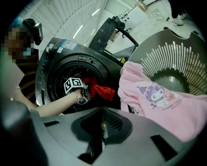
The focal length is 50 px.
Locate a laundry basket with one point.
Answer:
(171, 58)

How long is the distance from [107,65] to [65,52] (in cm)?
29.9

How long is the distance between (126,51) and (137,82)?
2.480 feet

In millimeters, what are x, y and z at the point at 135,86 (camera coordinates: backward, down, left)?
(-188, 16, -135)

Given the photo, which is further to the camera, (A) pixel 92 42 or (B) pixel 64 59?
(A) pixel 92 42

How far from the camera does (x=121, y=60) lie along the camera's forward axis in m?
0.641

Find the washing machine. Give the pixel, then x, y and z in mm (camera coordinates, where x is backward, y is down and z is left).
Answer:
(64,61), at (-245, -135, 253)

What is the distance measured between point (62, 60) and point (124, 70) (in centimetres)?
37.2

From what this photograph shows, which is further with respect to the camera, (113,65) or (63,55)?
(113,65)

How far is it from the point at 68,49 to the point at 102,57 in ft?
0.792

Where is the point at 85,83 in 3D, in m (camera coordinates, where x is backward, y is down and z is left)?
(-0.325, 0.003, 0.132)

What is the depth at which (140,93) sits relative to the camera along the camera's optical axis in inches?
6.67

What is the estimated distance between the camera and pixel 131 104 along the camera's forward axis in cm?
16.1

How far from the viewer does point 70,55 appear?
244mm

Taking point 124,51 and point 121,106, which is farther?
point 124,51

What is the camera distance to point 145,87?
0.171 meters

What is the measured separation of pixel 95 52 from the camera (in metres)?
0.306

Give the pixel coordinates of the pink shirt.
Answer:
[152,97]

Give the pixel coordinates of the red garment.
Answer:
[101,90]

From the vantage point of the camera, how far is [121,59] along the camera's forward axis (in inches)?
25.52

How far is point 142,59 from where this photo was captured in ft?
0.693
